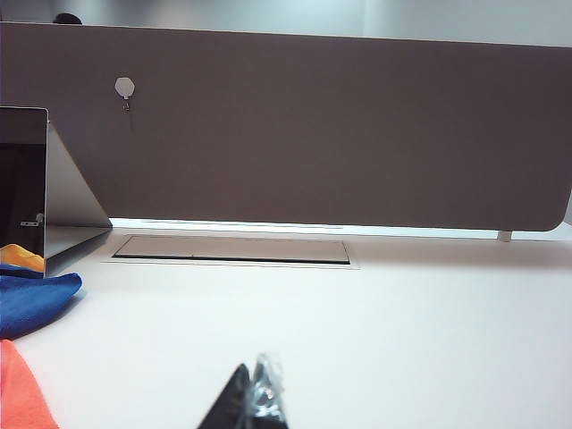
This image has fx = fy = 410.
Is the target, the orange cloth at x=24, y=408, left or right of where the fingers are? left
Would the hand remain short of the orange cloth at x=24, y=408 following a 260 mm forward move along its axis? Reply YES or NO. NO.
